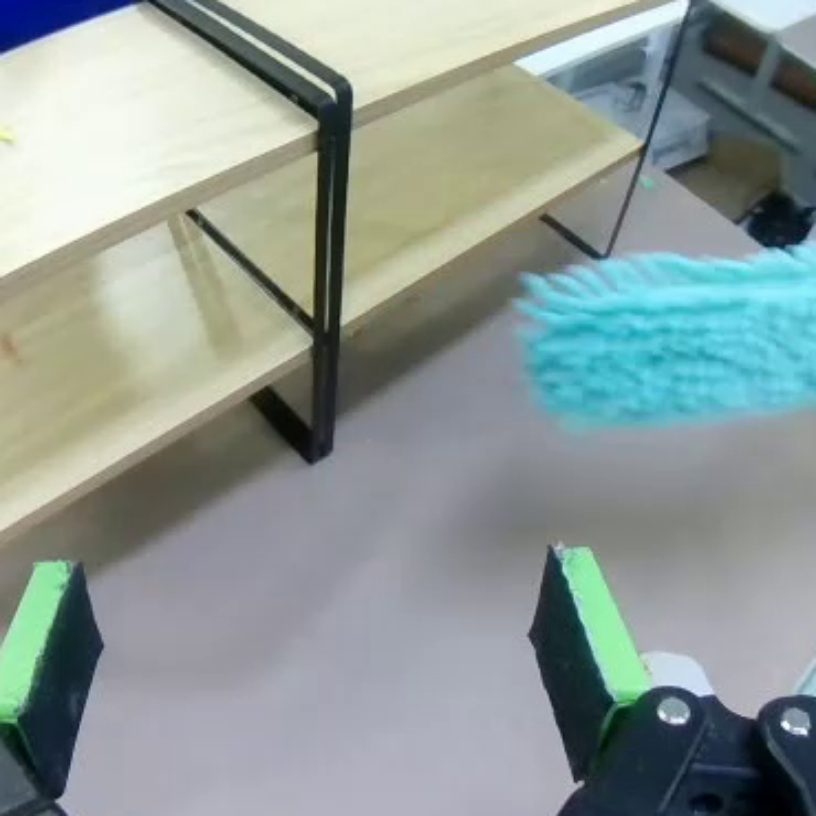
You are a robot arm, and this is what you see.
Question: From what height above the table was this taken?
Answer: 59.7 cm

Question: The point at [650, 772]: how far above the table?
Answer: 50.3 cm

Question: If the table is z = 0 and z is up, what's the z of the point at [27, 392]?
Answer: 15.7 cm

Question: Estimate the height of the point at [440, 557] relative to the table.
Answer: 0.0 cm

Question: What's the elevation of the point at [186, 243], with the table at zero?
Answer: 15.2 cm

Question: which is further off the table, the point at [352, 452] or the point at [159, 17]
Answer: the point at [159, 17]

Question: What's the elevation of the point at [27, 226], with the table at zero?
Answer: 34.1 cm

